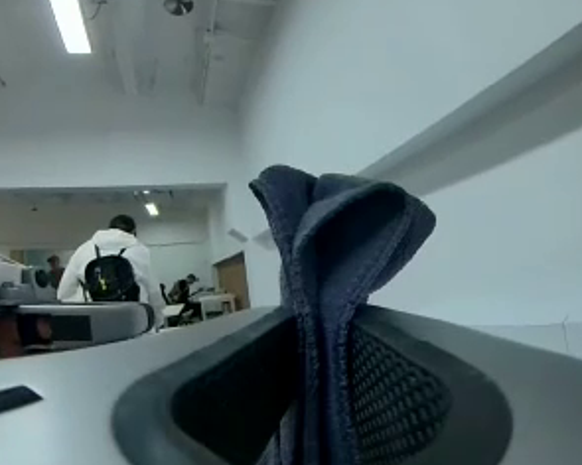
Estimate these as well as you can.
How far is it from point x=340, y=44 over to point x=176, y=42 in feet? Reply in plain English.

The segment joining point x=340, y=44 and point x=176, y=42 has a length of 7.0 ft.

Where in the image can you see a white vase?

There isn't a white vase in this view.

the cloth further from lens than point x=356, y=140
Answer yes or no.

no

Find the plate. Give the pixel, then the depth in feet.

I can't spot any plate.

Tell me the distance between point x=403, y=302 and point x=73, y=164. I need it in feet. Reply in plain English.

The Euclidean distance from point x=403, y=302 to point x=73, y=164 measures 10.7 ft.

